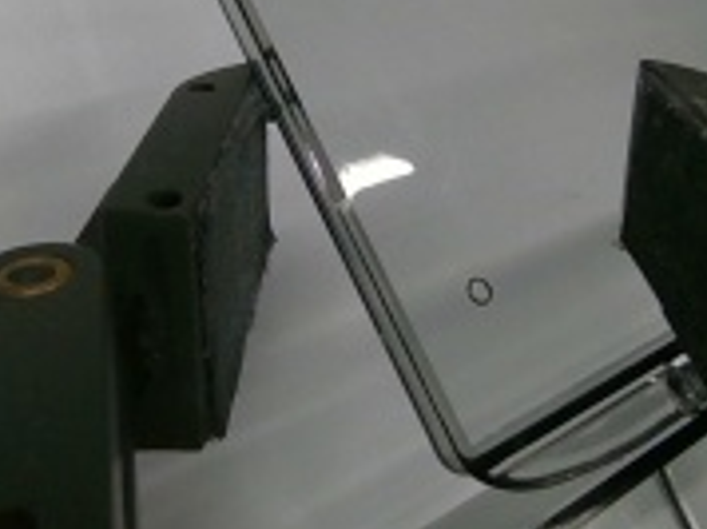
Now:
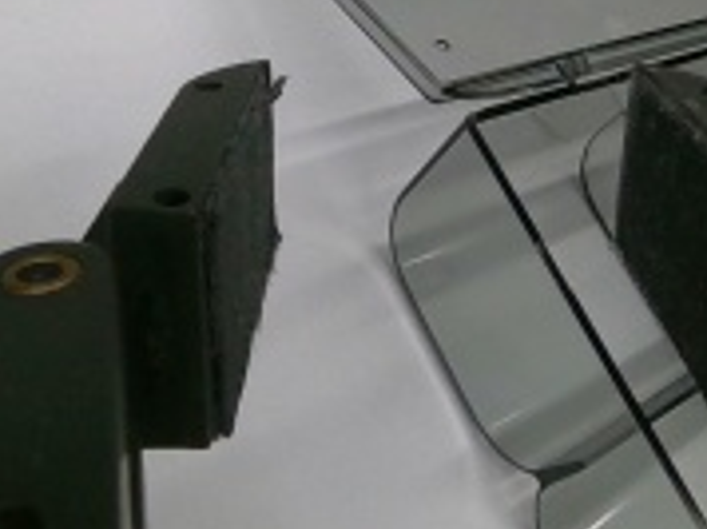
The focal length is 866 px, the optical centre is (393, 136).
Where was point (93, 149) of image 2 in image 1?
out of view
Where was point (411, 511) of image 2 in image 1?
out of view
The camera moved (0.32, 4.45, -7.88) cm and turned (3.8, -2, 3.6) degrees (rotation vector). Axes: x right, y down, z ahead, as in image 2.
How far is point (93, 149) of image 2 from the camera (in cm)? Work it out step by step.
Match in image 1: out of view, so can't triangulate
Depth ≈ 17.0 cm
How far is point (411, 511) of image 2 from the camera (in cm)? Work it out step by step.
Match in image 1: out of view, so can't triangulate
Depth ≈ 16.0 cm
